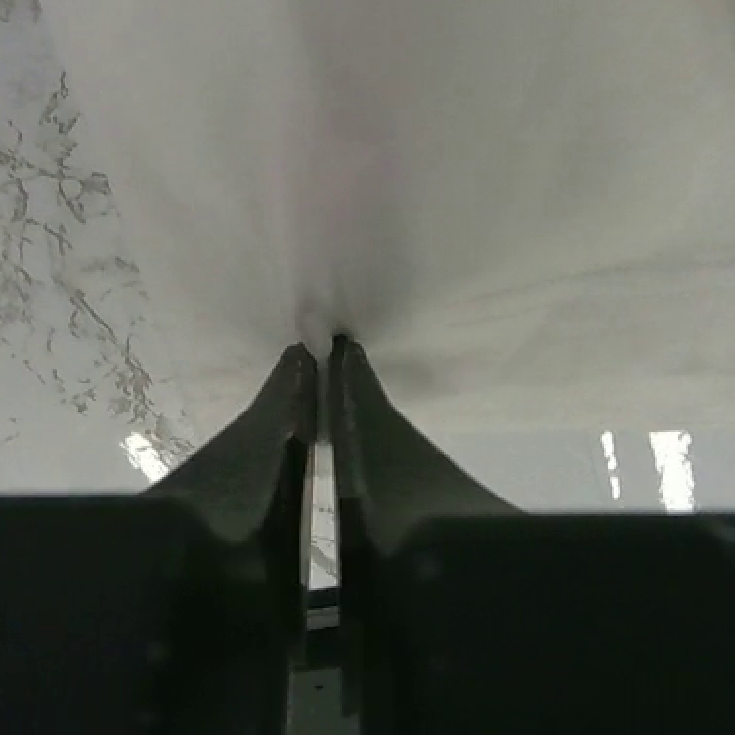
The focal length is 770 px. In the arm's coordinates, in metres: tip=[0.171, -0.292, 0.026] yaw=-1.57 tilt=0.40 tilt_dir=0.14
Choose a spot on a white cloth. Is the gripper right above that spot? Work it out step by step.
White cloth: pixel (538, 94)
Spot straight below the gripper: (325, 325)
Gap right in the image: about 0.039 m
Gap up in the image: about 0.049 m
Image right, in the arm's axes = (cos(yaw), sin(yaw)) = (cos(-1.57), sin(-1.57)) = (0.001, -1.000)
Image up, in the arm's axes = (-sin(yaw), cos(yaw)) = (1.000, 0.001)
Move = gap right * image right + gap up * image up = 0.039 * (0.001, -1.000) + 0.049 * (1.000, 0.001) = (0.049, -0.039) m
Goal = tip + move = (0.171, -0.292) + (0.049, -0.039) = (0.220, -0.331) m
Length of the move = sqrt(0.049^2 + (-0.039)^2) = 0.063 m
Lined up (within 0.02 m)? 0.063 >= 0.02, so no
